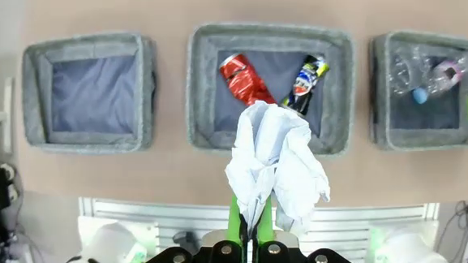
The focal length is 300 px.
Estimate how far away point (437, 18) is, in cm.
51.8
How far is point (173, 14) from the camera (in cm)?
55.0
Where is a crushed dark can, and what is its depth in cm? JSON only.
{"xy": [315, 65], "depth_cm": 49.9}
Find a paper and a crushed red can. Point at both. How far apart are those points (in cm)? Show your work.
Paper: at (272, 157), depth: about 13.9 cm
Crushed red can: at (246, 87), depth: about 51.7 cm
Gap in the image plane: about 10.4 cm
Depth gap = 51.7 - 13.9 = 37.8 cm
Straight-line distance = sqrt(gap in the image plane^2 + depth gap^2) = sqrt(10.4^2 + 37.8^2) = 39.2 cm
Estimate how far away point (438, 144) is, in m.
0.530
